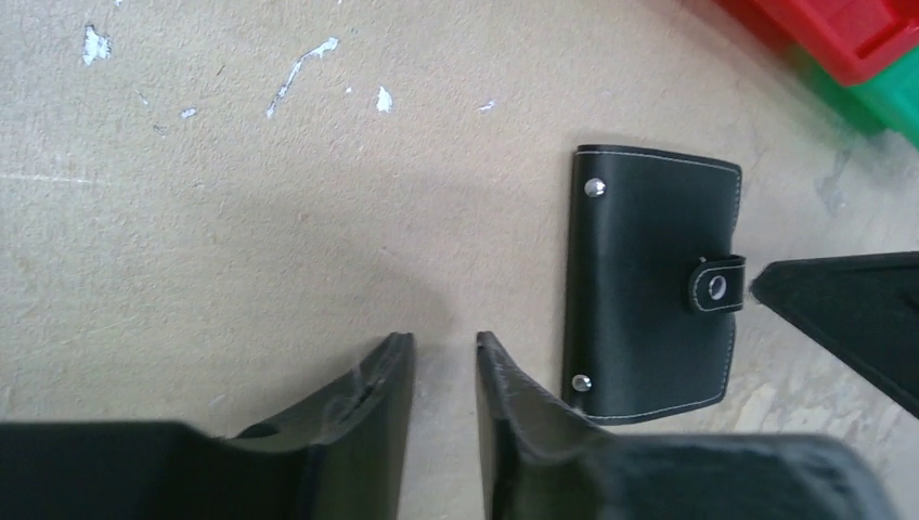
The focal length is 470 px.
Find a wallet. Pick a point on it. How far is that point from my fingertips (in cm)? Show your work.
Where the fingertips would meet: pixel (442, 343), depth ~ 14.8 cm
Wallet: pixel (656, 271), depth ~ 17.8 cm
Forward = object depth - fingertip depth = 17.8 - 14.8 = 3.0 cm
Right of the fingertips ~ 8.0 cm
Down from the fingertips ~ -2.2 cm
Distance = sqrt(forward**2 + right**2 + down**2) = sqrt(3.0**2 + 8.0**2 + (-2.2)**2) = 8.8 cm
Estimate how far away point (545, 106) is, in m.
0.171
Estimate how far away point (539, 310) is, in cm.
17.9
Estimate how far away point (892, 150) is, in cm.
30.1
